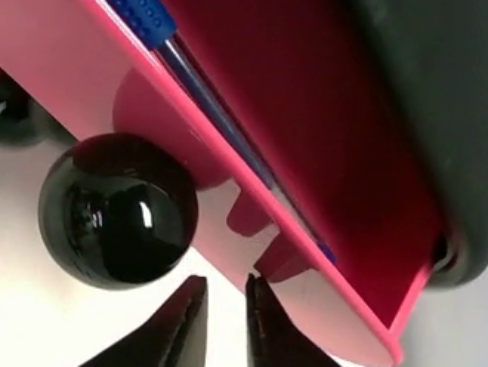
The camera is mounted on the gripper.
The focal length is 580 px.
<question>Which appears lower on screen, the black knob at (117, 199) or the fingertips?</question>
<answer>the fingertips</answer>
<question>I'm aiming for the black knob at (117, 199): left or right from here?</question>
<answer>left</answer>
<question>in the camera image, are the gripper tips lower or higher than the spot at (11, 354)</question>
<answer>higher</answer>
